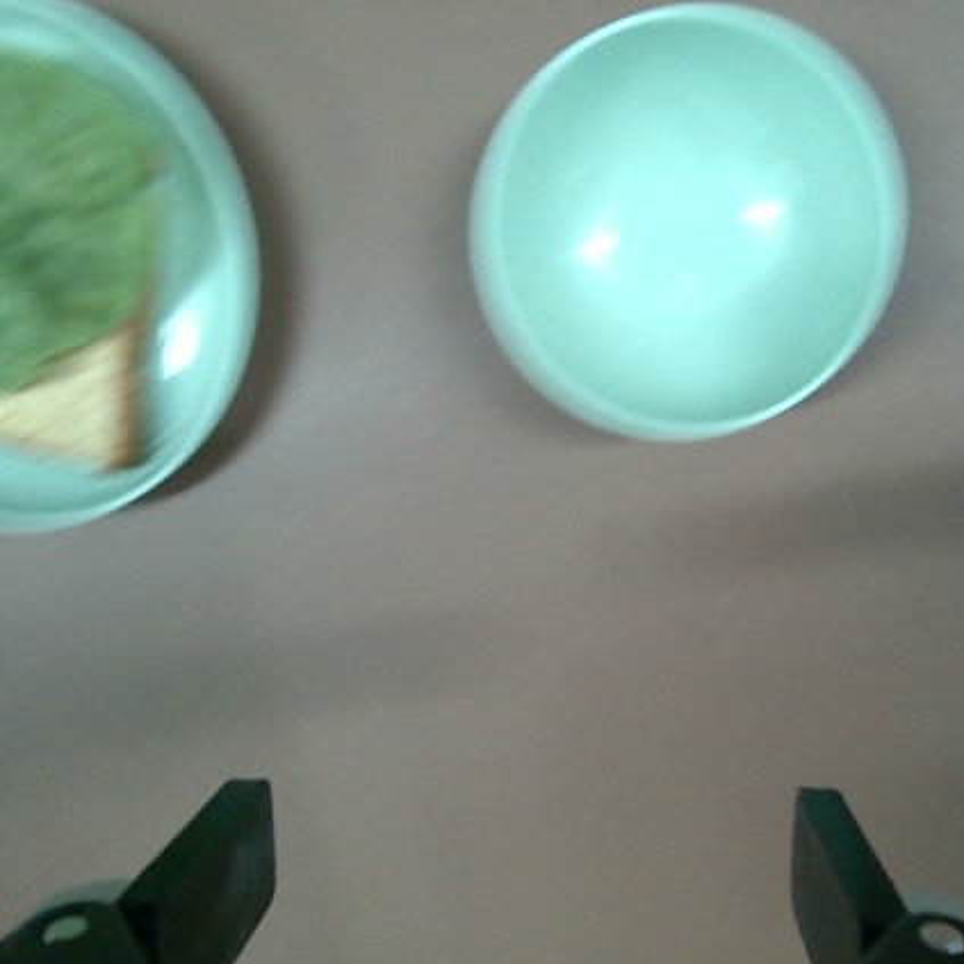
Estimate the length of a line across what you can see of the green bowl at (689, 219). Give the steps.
Physical size ≈ 13.5 cm
Edge pixels: (538, 71), (837, 369)
Apparent size = √((837 - 538)² + (369 - 71)²) = 422 px
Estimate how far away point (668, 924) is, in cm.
39.3
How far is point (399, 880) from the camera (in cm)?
39.7
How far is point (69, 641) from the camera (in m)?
0.39
